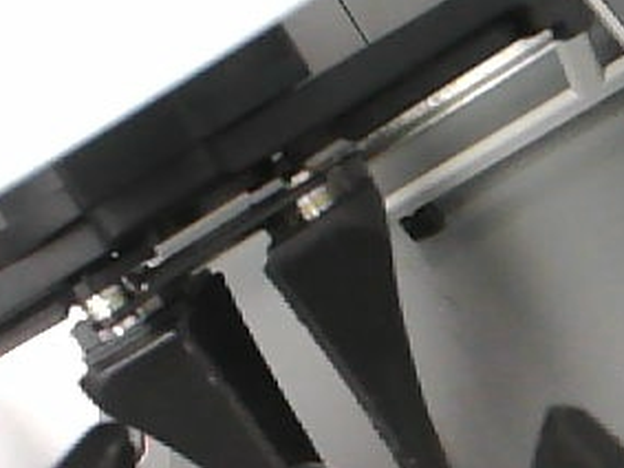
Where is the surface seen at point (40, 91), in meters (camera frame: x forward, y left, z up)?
(0.116, 0.029, 0.015)

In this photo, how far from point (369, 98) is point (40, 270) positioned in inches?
2.53

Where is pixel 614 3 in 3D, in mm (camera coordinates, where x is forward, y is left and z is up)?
(799, -226, 172)

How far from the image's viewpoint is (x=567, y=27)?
0.198 meters

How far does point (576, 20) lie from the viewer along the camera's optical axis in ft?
0.647

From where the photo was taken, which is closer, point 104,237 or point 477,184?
point 104,237

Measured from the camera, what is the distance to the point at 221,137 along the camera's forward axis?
0.585 ft

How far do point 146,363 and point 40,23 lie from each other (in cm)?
8.5

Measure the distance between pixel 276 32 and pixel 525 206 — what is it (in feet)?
3.781

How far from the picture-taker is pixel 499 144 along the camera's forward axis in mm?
1287

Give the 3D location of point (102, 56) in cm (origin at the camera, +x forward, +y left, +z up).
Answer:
(11.5, 2.2, 1.9)

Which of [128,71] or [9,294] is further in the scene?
[9,294]

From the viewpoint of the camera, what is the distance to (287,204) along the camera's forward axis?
7.45 inches

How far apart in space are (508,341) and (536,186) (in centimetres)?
19.9

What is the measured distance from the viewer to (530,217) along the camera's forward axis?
50.93 inches

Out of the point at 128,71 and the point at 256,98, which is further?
the point at 256,98

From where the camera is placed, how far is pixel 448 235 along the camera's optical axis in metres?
1.332

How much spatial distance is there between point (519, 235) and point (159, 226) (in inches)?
44.89

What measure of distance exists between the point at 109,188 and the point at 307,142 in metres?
0.035

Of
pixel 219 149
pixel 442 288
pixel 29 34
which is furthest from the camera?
pixel 442 288

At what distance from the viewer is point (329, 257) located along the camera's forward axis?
0.186 metres

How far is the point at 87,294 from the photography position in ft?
0.611

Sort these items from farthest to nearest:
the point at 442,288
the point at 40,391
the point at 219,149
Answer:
the point at 442,288
the point at 40,391
the point at 219,149
